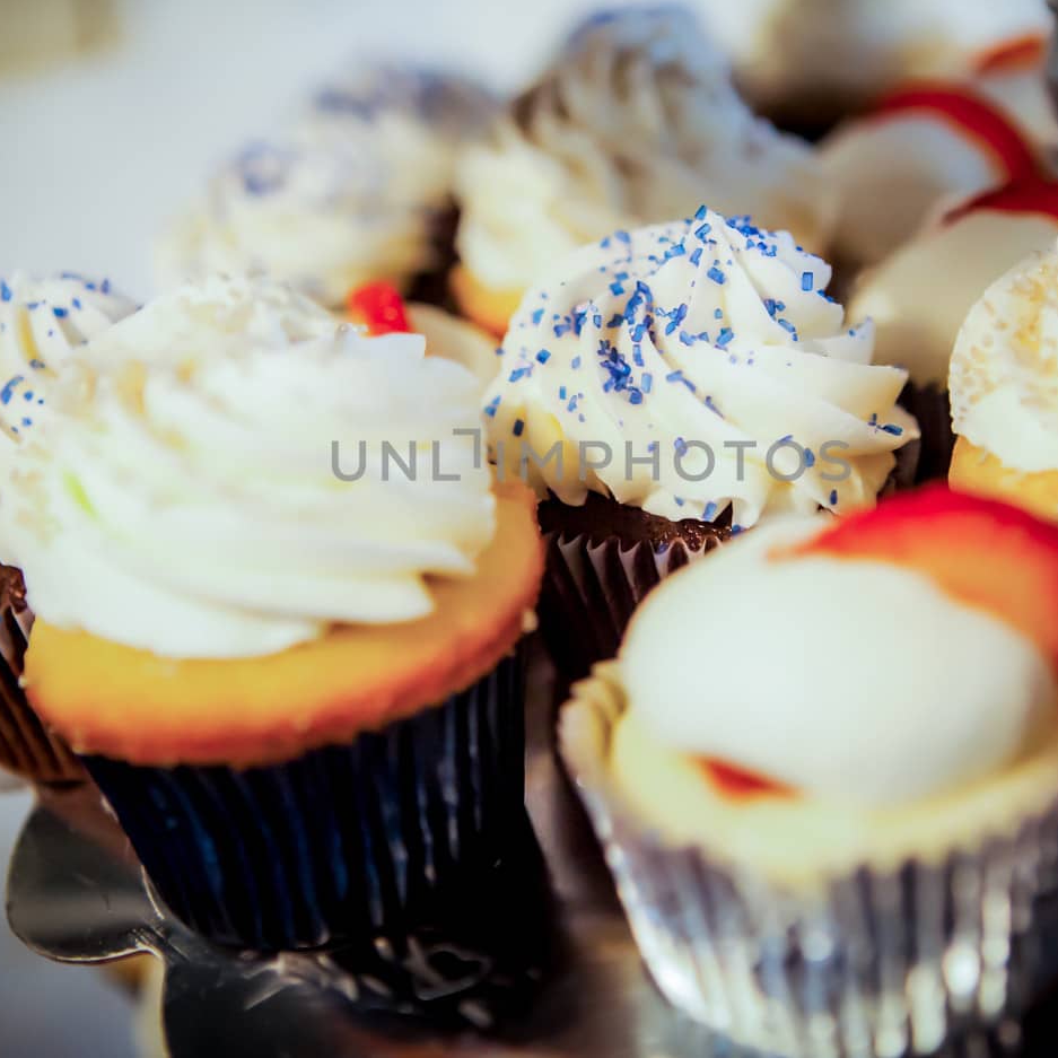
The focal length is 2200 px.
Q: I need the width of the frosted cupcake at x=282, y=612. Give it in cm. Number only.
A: 6.5
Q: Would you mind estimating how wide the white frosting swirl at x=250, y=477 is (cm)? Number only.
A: 5.6
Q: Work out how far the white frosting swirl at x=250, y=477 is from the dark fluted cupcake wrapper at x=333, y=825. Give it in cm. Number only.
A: 4.7
